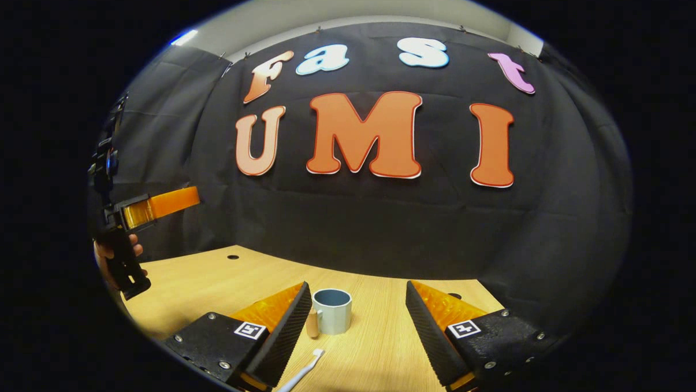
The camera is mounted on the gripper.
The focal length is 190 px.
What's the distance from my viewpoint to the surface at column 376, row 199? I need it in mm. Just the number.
587
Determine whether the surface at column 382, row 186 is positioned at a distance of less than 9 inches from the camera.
No
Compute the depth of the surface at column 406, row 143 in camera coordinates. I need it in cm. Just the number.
52.8
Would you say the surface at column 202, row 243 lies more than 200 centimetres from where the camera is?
No
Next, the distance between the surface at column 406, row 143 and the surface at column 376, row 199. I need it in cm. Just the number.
22.4
